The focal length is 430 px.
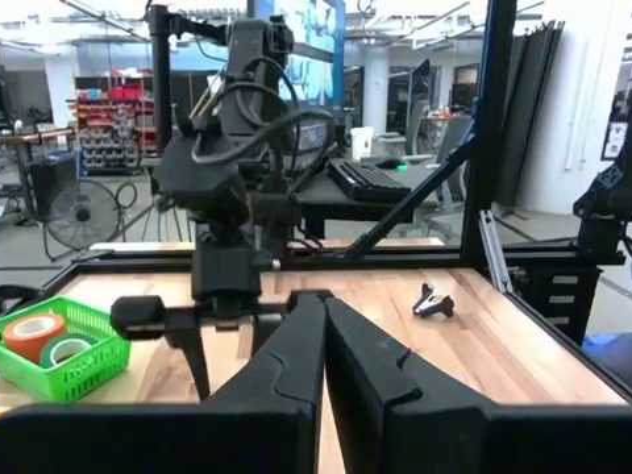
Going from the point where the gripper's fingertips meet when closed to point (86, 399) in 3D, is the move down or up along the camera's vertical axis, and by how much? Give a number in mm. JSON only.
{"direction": "down", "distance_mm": 148}

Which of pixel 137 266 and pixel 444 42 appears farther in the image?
pixel 444 42

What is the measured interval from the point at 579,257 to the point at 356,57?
146.54 inches

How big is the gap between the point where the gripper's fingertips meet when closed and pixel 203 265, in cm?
23.9

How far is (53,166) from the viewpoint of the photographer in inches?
120.89

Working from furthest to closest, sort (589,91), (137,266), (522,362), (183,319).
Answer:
(589,91)
(137,266)
(522,362)
(183,319)

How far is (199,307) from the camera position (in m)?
0.335

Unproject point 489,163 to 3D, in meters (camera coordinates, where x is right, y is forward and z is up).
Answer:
(0.290, 0.741, 0.123)

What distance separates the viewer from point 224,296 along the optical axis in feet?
1.091

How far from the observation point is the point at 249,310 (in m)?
0.338

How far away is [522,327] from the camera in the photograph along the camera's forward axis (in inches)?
23.19

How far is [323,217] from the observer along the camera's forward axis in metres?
0.952

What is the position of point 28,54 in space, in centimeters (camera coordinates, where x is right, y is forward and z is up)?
(-285.2, 399.3, 181.0)

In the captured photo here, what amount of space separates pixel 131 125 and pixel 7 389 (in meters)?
4.135

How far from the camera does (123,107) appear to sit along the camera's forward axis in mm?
4037

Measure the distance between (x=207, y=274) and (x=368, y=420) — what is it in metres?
0.277

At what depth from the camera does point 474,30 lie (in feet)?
13.104

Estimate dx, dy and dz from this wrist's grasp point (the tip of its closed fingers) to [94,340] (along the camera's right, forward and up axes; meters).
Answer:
(-0.253, 0.352, -0.097)

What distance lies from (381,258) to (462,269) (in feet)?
0.466

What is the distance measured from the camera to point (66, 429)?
0.034 m

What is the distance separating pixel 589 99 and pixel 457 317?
12.712ft

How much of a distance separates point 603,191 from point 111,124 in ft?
13.920

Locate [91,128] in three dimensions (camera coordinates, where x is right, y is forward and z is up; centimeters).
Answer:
(-220.3, 401.2, 106.6)

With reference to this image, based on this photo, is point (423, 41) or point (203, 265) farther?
point (423, 41)

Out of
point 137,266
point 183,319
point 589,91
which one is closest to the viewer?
point 183,319

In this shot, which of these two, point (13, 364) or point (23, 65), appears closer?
point (13, 364)

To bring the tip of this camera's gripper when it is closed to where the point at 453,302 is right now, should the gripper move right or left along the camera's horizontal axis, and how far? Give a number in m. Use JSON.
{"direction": "right", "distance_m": 0.201}
